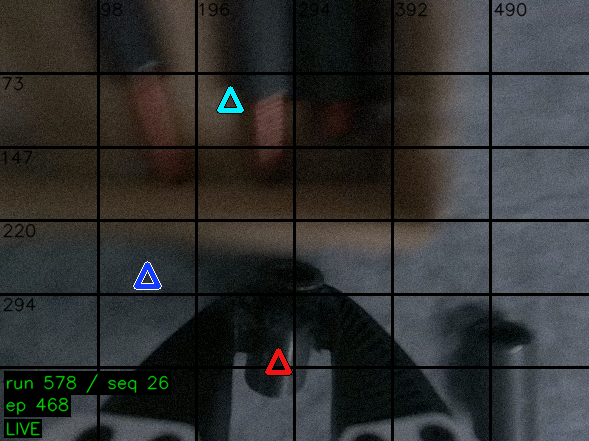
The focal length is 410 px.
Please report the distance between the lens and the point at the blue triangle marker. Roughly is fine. 0.13 meters
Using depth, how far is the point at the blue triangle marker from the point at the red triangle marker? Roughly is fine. 0.05 meters
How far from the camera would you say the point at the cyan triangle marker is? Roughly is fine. 0.11 meters
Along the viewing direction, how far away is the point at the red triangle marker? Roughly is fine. 0.11 meters
